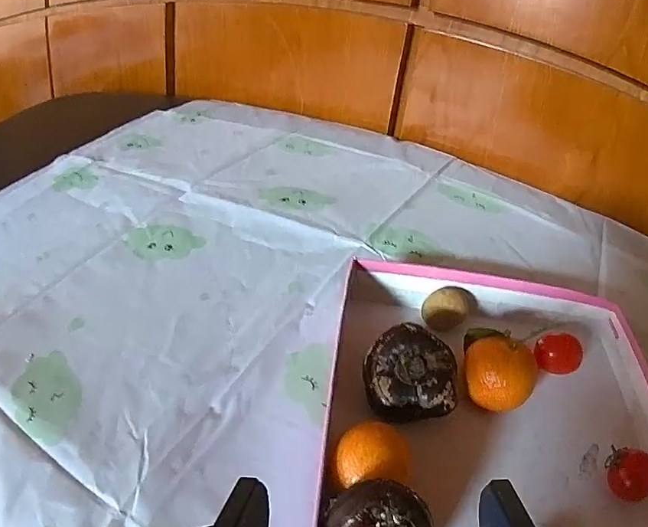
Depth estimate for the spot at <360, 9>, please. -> 52.2 cm.
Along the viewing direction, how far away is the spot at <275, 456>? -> 21.1 cm.
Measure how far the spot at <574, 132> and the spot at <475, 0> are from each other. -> 18.6 cm.
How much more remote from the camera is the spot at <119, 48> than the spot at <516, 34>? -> 27.3 cm.
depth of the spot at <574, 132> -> 46.7 cm.
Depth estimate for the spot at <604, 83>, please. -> 42.3 cm.
